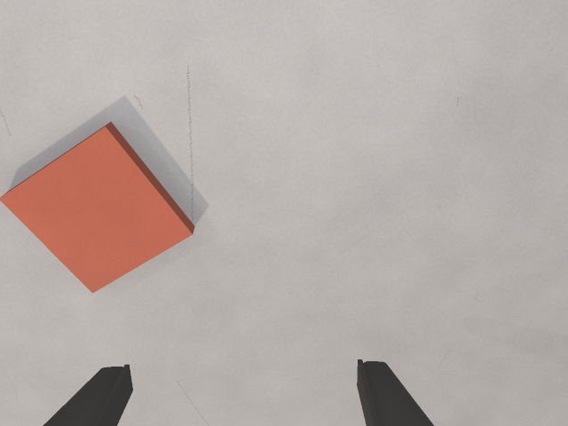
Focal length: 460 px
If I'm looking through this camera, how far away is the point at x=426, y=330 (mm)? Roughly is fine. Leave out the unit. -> 193
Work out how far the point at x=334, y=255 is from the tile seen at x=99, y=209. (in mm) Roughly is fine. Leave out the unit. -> 86
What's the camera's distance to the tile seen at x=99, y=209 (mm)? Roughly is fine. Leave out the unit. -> 155
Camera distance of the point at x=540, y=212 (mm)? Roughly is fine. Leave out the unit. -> 171
